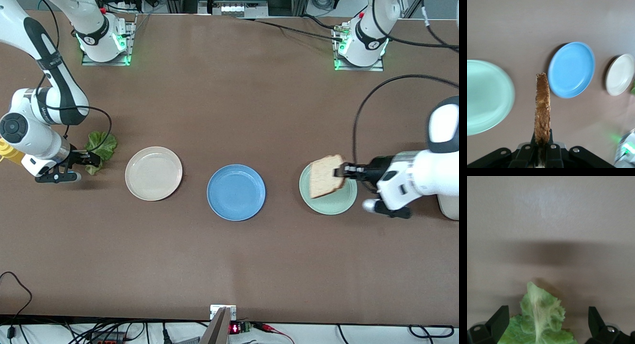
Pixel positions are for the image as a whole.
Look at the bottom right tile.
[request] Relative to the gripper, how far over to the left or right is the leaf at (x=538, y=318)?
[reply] 1.4 centimeters left.
